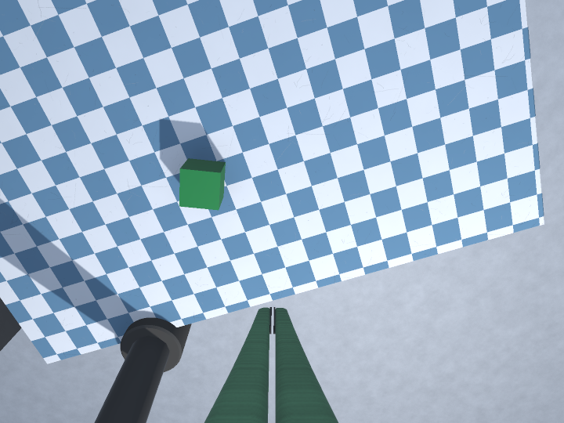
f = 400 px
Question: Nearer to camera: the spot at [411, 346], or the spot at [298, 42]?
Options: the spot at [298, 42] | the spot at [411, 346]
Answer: the spot at [298, 42]

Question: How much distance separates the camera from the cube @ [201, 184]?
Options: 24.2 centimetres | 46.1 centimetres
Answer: 46.1 centimetres

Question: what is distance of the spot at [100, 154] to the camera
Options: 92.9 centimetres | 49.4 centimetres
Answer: 49.4 centimetres

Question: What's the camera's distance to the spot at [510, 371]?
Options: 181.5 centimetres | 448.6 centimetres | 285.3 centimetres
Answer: 181.5 centimetres

